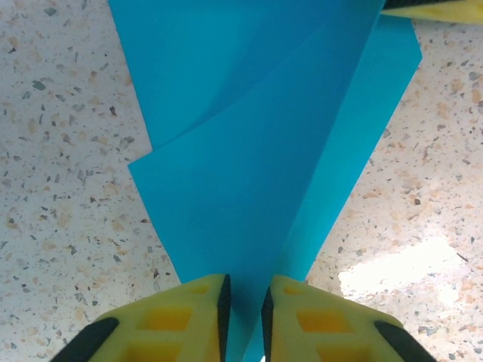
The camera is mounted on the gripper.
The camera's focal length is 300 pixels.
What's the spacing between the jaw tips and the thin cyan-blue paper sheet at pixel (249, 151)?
1.8 in
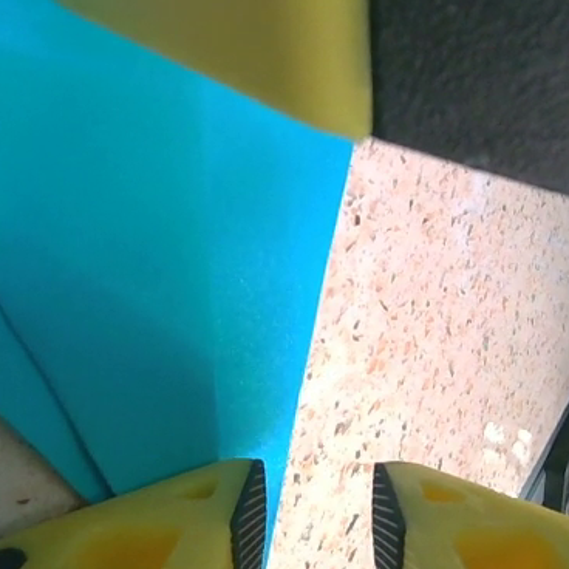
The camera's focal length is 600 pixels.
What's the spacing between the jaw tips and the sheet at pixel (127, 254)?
1.8 in
